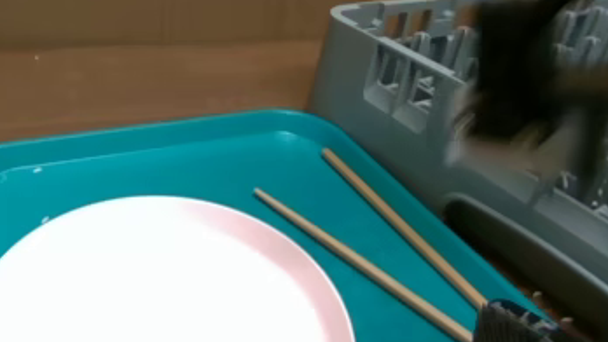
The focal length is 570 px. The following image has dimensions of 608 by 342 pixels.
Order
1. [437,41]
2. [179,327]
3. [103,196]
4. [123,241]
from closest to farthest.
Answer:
[179,327], [123,241], [103,196], [437,41]

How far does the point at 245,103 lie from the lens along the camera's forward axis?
20.74 inches

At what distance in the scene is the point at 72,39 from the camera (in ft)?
1.844

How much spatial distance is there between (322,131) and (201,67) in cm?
17.1

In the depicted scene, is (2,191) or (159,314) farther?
(2,191)

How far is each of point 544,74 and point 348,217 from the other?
0.835 feet

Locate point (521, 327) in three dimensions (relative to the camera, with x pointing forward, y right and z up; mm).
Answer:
(91, 31, -23)

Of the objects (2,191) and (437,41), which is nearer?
(2,191)

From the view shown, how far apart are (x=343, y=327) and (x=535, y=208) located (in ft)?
0.484

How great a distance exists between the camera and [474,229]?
0.408 m

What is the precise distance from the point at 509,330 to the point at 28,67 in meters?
0.528

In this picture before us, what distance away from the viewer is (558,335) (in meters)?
0.087

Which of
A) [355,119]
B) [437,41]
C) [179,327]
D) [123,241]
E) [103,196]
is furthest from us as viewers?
[437,41]

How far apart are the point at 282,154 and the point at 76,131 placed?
0.550 ft

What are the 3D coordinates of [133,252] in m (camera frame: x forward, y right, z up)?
(0.330, -0.101, -0.048)

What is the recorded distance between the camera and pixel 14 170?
37.3cm

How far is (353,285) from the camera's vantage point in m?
0.355

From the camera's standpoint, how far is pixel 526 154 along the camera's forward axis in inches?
6.83

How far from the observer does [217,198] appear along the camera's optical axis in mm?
396

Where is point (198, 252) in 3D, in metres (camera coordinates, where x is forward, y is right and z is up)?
(0.341, -0.064, -0.049)

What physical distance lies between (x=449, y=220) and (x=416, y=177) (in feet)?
0.124

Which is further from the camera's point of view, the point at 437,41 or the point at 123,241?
the point at 437,41

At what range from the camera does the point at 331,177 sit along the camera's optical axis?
1.467 feet
